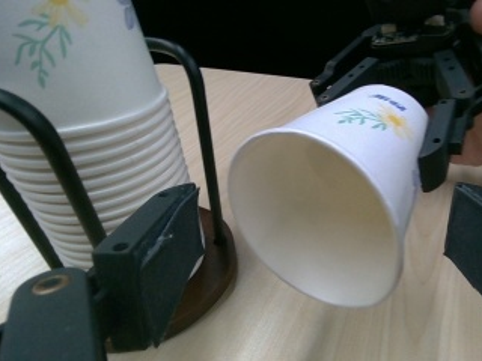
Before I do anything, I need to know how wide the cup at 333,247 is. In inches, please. 2.4
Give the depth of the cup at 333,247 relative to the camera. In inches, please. 4.8
